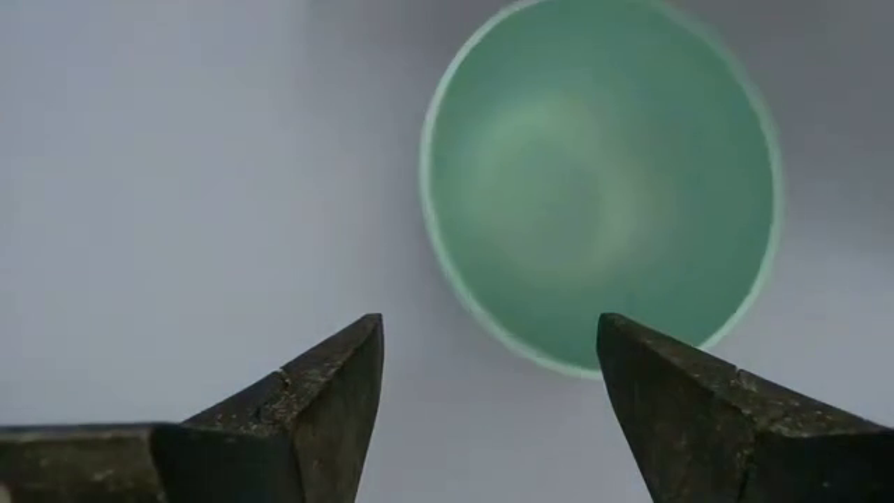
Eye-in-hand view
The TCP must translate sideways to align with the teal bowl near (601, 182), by 75 mm right.
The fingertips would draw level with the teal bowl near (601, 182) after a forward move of 159 mm.
